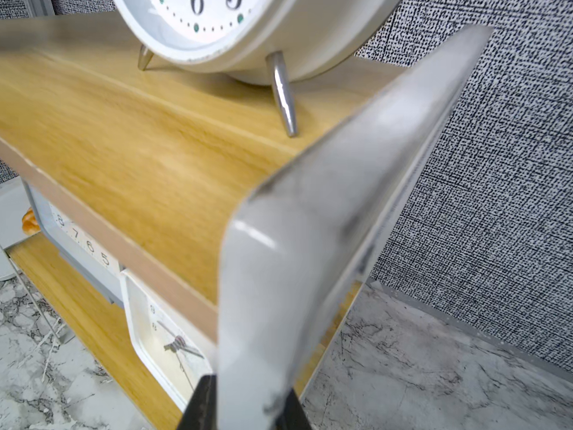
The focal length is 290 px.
How far am I from the white clock at (267,29), measured at the fingertips? -> Approx. 106 mm
